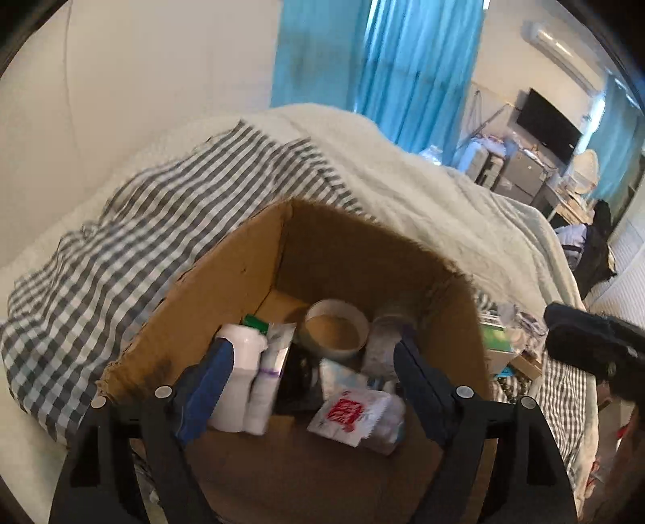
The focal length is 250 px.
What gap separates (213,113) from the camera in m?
0.542

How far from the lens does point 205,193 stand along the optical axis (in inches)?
11.59

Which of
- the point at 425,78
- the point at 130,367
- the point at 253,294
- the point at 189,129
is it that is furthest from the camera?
the point at 425,78

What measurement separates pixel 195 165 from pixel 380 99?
2.371 meters

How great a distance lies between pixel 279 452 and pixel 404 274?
0.232 meters

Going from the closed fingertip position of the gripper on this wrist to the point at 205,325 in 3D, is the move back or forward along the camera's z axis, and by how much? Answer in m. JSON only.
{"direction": "forward", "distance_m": 0.047}

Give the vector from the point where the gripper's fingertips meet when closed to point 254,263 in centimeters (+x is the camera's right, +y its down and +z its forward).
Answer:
(-5.8, -4.6, 10.8)

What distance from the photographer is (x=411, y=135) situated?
201.8 cm

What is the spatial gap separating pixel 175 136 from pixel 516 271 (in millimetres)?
805

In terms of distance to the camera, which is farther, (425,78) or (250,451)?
(425,78)

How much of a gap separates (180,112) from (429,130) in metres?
2.259

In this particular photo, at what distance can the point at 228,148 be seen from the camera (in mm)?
358

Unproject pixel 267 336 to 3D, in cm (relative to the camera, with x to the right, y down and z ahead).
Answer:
(-4.7, 6.2, 24.0)

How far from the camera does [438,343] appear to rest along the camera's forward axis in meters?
0.237

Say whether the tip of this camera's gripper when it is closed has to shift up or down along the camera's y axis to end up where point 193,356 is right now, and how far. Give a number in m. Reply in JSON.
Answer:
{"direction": "down", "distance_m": 0.028}

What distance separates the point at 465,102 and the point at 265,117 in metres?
2.114

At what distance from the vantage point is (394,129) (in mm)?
2060

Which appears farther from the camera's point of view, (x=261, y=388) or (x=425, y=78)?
(x=425, y=78)

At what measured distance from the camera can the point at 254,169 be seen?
0.372 metres

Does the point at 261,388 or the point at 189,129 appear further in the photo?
the point at 189,129

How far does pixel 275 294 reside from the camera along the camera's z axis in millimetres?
332

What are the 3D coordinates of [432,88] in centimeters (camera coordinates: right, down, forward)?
(108.1, -169.9, 158.0)

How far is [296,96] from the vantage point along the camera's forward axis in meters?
1.017

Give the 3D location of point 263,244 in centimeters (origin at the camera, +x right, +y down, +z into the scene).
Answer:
(-5.0, -3.1, 24.3)

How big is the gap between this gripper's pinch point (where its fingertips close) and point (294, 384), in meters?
0.127

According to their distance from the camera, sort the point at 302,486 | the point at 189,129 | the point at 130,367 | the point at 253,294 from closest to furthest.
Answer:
1. the point at 130,367
2. the point at 302,486
3. the point at 253,294
4. the point at 189,129

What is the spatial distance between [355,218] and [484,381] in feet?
0.648
